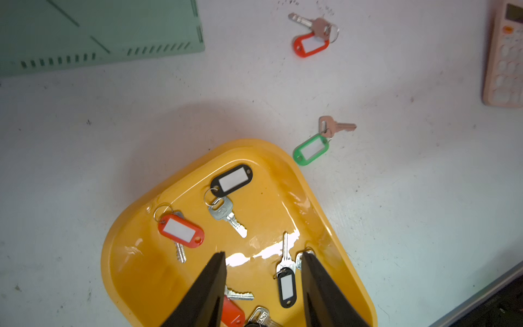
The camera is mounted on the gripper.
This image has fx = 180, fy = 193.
Prompt: Supposing the image were spun a quarter turn four times, would the green-tagged key at (x=313, y=148) lie to the right or left of the red tag at (x=177, y=228)?
Response: right

Prompt: Sweeping a vertical line from the image's left edge toward its right, would it reach the red tag at (x=177, y=228) before the black-tagged key at (x=286, y=275)?
Response: yes

Prompt: If the gripper needs to retreat from the green-tagged key at (x=313, y=148), does it go left or right from the camera's viewpoint?
Response: left

Prompt: In standard image coordinates, where y grows downward, which of the green-tagged key at (x=313, y=148) or the red tag at (x=177, y=228) has the smaller y value?
Response: the green-tagged key

